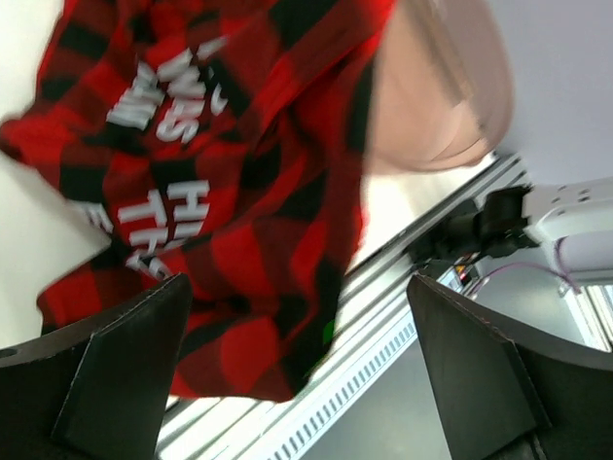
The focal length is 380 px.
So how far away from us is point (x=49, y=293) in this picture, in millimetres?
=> 330 millimetres
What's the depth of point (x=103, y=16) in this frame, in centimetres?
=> 38.6 centimetres
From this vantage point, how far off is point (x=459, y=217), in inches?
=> 23.6 inches
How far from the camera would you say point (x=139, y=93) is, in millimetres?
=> 386 millimetres
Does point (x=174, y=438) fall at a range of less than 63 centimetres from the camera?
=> yes
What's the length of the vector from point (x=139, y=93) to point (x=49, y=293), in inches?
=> 8.3 inches
